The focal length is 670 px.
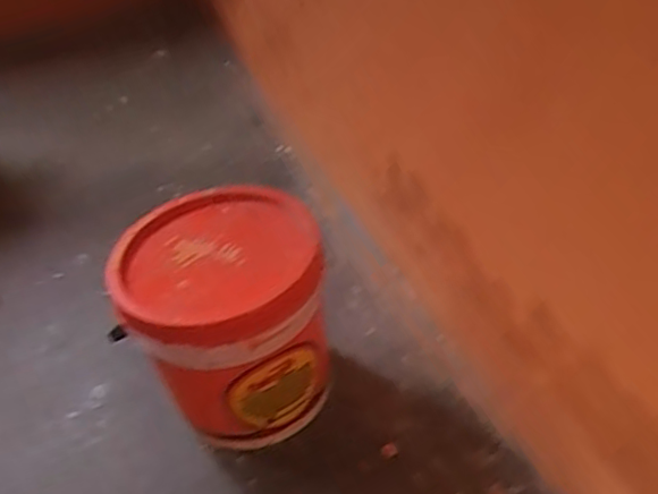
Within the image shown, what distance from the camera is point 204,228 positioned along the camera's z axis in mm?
637

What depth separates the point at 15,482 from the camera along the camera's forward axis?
68.2 centimetres

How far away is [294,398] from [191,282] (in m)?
0.151

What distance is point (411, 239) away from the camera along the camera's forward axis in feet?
2.387

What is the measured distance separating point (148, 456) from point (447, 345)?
330 millimetres

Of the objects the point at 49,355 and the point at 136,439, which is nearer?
the point at 136,439

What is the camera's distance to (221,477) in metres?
0.648

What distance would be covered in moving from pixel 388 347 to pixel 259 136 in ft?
1.452

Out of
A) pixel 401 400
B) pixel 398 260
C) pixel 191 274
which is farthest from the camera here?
pixel 398 260

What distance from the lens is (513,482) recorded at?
0.608m

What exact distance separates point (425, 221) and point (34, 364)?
48.4cm

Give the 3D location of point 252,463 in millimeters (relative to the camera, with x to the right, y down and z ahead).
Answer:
(-75, 213, 659)

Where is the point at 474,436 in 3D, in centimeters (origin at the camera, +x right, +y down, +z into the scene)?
(14.1, 18.4, 65.1)

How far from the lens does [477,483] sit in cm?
61.5

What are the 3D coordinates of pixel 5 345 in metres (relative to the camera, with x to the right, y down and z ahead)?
(-0.393, 0.119, 0.814)

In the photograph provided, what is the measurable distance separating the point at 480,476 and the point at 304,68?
2.117 feet

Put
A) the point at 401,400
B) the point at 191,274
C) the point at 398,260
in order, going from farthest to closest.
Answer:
the point at 398,260 → the point at 401,400 → the point at 191,274

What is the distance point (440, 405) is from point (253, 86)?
61.8 cm

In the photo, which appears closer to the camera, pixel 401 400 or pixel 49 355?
pixel 401 400

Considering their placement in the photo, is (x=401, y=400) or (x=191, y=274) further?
(x=401, y=400)

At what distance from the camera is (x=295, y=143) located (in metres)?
1.065

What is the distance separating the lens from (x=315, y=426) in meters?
0.675

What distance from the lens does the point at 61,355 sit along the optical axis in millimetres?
788
